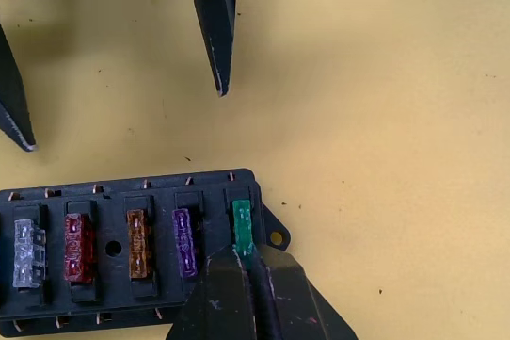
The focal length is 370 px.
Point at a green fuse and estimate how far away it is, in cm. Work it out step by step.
Pixel: (240, 224)
Edges: (241, 199), (245, 256)
Apparent size = sqrt((245 - 241)^2 + (256 - 199)^2) = 57 px
Real size ≈ 1.7 cm
Distance from the camera = focal length * real size / apparent size = 370 * 1.7 / 57 = 11.0 cm
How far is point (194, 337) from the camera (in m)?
0.064
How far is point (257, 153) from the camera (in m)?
0.137
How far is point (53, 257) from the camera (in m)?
0.111
